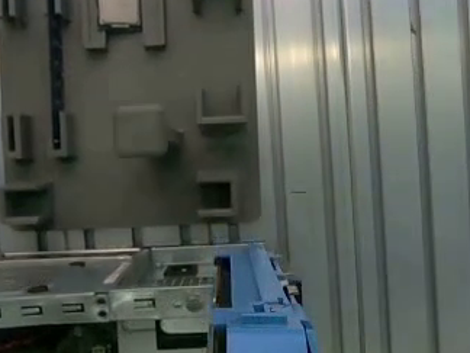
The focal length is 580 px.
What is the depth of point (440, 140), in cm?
47.1
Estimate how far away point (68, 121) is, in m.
0.456
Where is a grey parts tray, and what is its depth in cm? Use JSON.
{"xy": [126, 54], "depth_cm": 46.3}
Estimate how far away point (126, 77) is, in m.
0.464
